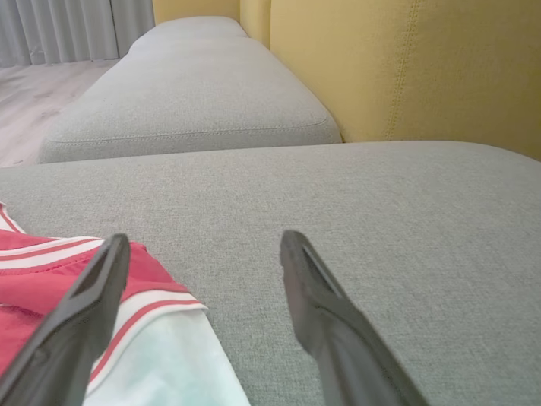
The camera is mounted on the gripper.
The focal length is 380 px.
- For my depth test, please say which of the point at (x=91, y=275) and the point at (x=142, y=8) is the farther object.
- My answer is the point at (x=142, y=8).
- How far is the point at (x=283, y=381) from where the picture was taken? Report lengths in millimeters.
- Around 189 mm.
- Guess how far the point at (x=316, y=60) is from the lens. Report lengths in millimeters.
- I'd estimate 914 mm.
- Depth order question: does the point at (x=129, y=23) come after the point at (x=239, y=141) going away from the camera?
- Yes.
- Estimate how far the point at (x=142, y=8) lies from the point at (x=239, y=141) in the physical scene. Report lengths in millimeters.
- 3430 mm
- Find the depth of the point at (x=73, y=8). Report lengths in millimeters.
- It's roughly 3263 mm from the lens.
